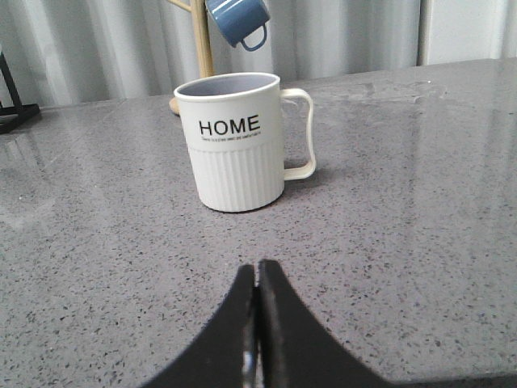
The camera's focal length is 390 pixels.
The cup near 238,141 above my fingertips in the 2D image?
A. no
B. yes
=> B. yes
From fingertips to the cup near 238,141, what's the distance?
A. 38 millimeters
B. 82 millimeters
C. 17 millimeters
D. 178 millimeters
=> D. 178 millimeters
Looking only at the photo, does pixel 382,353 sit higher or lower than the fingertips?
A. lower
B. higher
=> A. lower
